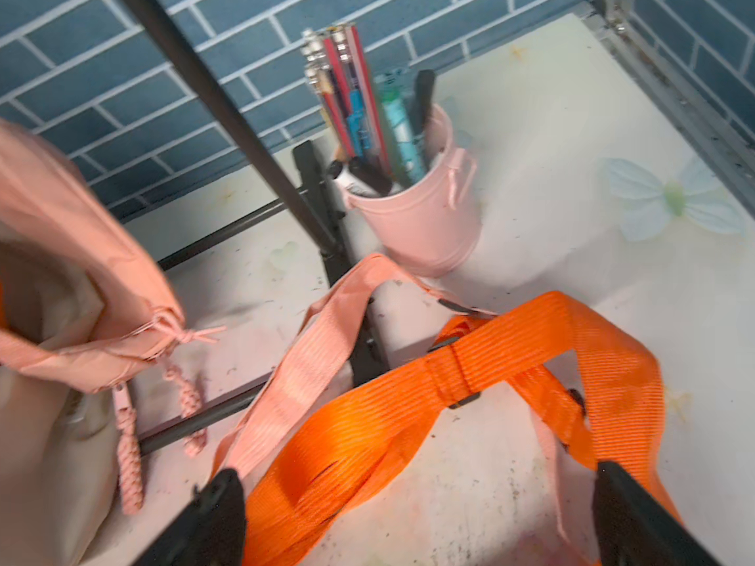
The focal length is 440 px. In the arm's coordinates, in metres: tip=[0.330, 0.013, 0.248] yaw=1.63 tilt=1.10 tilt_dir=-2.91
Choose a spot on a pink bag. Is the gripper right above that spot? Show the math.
Pink bag: at (29, 203)
Going straight down, the gripper lands at: (529, 538)
Offset right in the image: about -0.326 m
Offset up in the image: about 0.194 m
Image right, in the arm's axes = (cos(yaw), sin(yaw)) = (cos(1.63), sin(1.63)) = (-0.059, 0.998)
Image up, in the arm's axes = (-sin(yaw), cos(yaw)) = (-0.998, -0.059)
Move = offset right * image right + offset up * image up = -0.326 * (-0.059, 0.998) + 0.194 * (-0.998, -0.059) = (-0.174, -0.337) m
Target = tip + move = (0.330, 0.013) + (-0.174, -0.337) = (0.156, -0.324) m
Length of the move = sqrt((-0.174)^2 + (-0.337)^2) = 0.379 m
Lined up (within 0.02 m)? 0.379 >= 0.02, so no
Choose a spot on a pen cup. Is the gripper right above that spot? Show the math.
Pen cup: at (418, 218)
Going straight down, the gripper lands at: (529, 538)
Offset right in the image: about -0.045 m
Offset up in the image: about 0.186 m
Image right, in the arm's axes = (cos(yaw), sin(yaw)) = (cos(1.63), sin(1.63)) = (-0.059, 0.998)
Image up, in the arm's axes = (-sin(yaw), cos(yaw)) = (-0.998, -0.059)
Move = offset right * image right + offset up * image up = -0.045 * (-0.059, 0.998) + 0.186 * (-0.998, -0.059) = (-0.183, -0.056) m
Target = tip + move = (0.330, 0.013) + (-0.183, -0.056) = (0.147, -0.043) m
Length of the move = sqrt((-0.183)^2 + (-0.056)^2) = 0.191 m
Lined up (within 0.02 m)? 0.191 >= 0.02, so no
